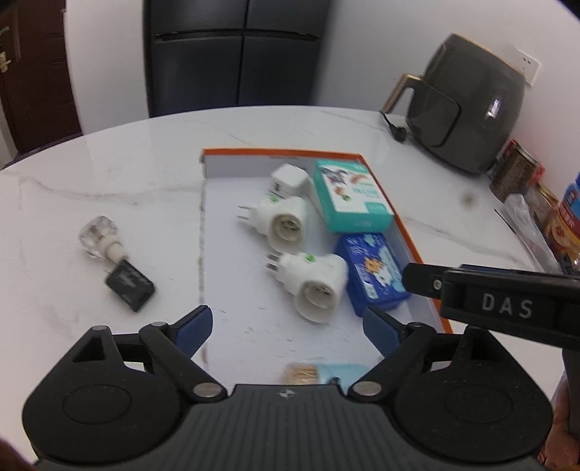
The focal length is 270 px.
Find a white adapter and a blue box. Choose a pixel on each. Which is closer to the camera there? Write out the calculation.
White adapter: pixel (317, 280), depth ≈ 22.4 cm
Blue box: pixel (375, 278), depth ≈ 26.1 cm
Comparison: 22.4 < 26.1
Closer to the camera: white adapter
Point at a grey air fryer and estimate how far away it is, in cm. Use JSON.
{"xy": [468, 97], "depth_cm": 39.8}
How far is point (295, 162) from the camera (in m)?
0.367
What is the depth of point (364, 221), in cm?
28.0
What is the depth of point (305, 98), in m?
1.332
